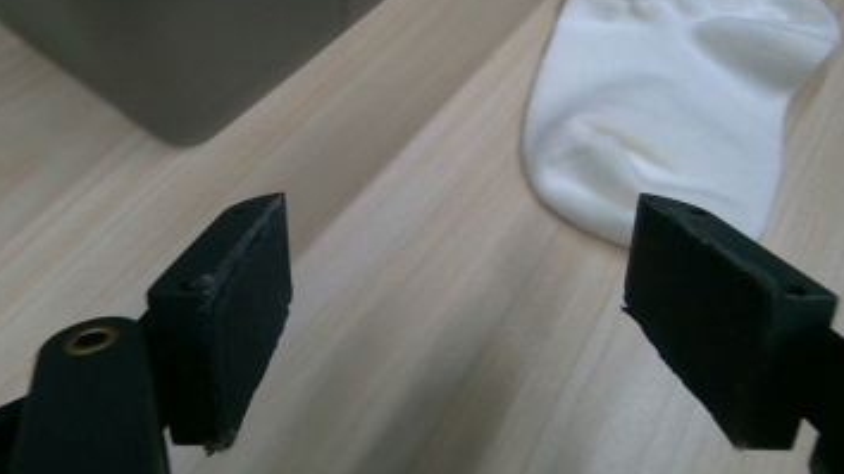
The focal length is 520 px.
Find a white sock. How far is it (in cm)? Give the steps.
Location: (690, 44)
Edge pixels: (550, 48), (781, 138)
Size in pixels = sqrt((781 - 550)^2 + (138 - 48)^2) = 248 px
Actual size ≈ 8.4 cm
Depth = focal length * actual size / size in pixels = 520 * 8.4 / 248 = 17.6 cm
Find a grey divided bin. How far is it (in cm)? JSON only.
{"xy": [182, 1], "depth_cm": 11.2}
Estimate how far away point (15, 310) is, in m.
0.128
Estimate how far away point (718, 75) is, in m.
0.188
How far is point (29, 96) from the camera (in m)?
0.159
